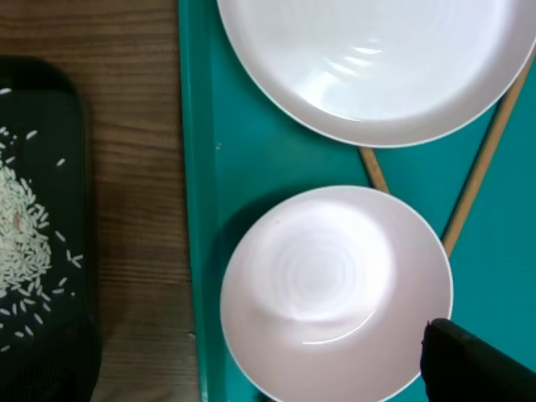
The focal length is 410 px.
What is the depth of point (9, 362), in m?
0.068
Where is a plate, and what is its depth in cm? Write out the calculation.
Position in the image: (384, 45)
Opposite edges: (237, 54), (529, 54)
Apparent span = 529 − 237 = 292 px
True span ≈ 16.7 cm
Depth = focal length × true span ÷ apparent span = 410 × 16.7 ÷ 292 = 23.4 cm
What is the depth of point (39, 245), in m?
0.231
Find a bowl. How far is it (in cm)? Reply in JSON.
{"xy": [336, 291], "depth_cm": 24.9}
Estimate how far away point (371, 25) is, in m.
0.237
